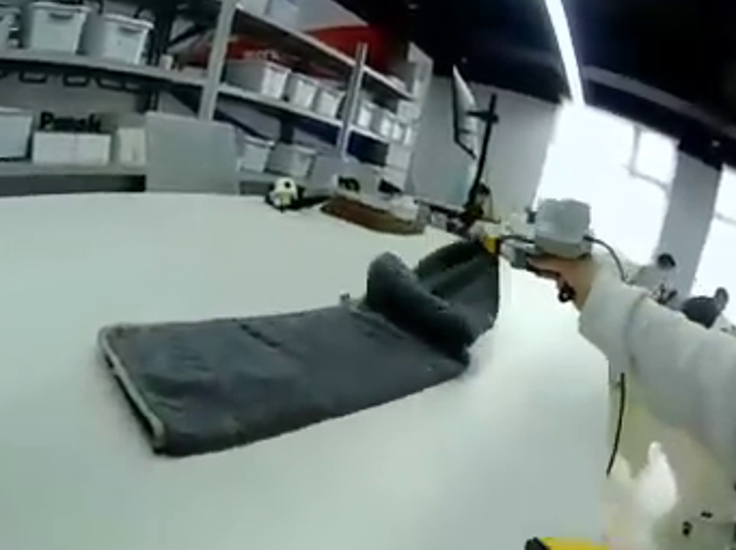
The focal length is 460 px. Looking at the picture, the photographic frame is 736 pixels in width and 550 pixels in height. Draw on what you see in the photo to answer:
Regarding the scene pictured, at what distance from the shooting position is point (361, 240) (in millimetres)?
1199

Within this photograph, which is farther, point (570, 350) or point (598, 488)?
point (570, 350)

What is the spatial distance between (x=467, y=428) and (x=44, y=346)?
15.24 inches

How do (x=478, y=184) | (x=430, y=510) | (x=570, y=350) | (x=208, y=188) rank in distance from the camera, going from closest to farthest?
(x=430, y=510), (x=570, y=350), (x=208, y=188), (x=478, y=184)

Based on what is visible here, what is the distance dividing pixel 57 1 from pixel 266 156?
187.3cm

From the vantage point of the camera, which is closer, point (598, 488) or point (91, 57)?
point (598, 488)

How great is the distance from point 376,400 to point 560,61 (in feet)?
18.468

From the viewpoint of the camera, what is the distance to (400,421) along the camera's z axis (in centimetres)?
37.8

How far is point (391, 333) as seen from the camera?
0.550 m

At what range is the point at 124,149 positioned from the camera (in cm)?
234.8

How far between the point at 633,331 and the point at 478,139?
2.084 m

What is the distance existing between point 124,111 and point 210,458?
3.035 metres

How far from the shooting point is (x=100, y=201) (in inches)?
36.85

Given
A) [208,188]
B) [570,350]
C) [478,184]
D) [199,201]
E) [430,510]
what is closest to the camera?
[430,510]

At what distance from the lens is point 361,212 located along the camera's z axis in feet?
4.839

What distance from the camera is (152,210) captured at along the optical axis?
3.113 feet

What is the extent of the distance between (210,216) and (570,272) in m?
0.780

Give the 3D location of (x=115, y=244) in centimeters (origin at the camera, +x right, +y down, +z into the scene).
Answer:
(-38.5, -5.7, 63.0)

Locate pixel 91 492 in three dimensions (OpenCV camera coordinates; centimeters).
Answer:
(-14.8, 11.8, 19.5)

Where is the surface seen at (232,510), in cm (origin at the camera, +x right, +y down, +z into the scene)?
(-7.3, 13.2, 22.4)

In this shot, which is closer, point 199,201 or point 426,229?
point 199,201

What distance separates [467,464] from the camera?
343mm

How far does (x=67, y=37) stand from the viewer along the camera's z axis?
1.573m
